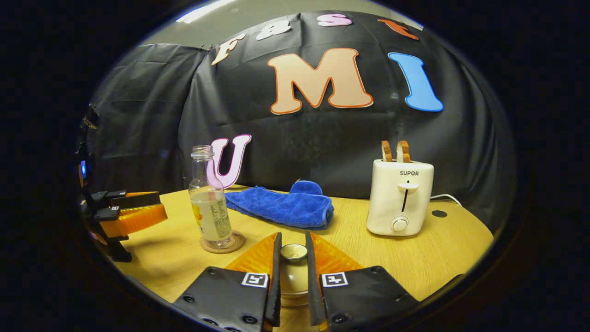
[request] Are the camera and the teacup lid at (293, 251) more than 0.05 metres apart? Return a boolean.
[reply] True
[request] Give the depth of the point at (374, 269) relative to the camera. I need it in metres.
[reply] It's 0.061 metres away.
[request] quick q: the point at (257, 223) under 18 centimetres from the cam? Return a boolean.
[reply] False
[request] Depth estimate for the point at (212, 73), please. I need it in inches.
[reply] About 27.5 inches.
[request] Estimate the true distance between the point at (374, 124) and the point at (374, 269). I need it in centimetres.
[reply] approx 50.7 centimetres
